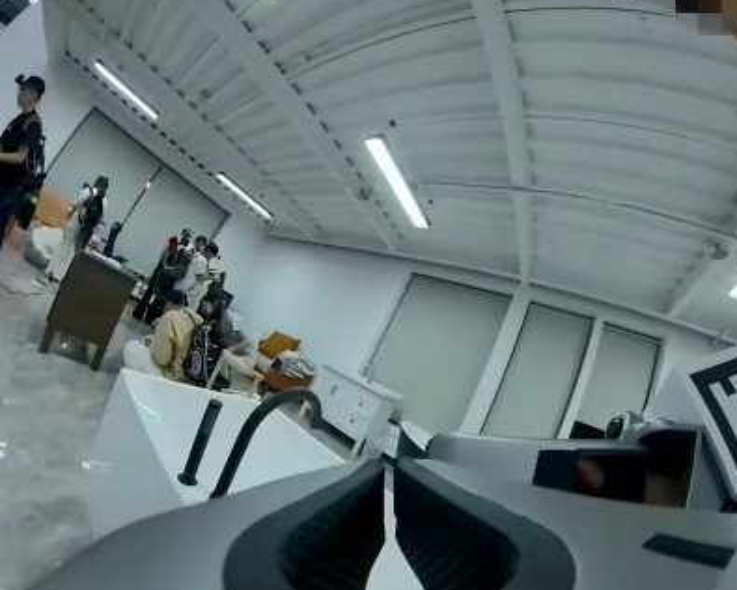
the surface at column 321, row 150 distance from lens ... 2.88 metres.
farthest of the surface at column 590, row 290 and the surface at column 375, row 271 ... The surface at column 375, row 271.
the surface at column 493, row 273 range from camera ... 3.45 metres.
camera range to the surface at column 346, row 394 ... 3.26 metres.
